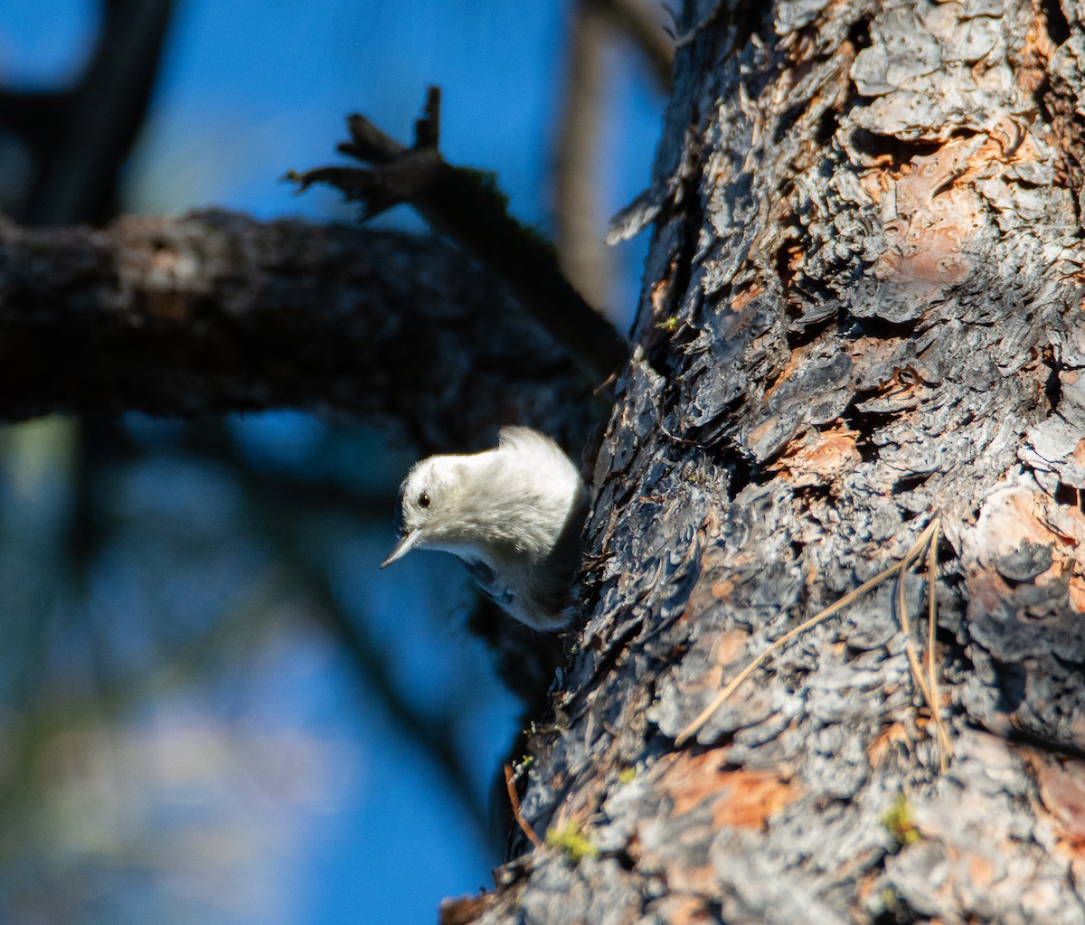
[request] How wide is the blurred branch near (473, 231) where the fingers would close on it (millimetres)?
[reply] ~28 mm
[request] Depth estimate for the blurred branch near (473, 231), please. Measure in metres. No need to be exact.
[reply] ~0.64 m
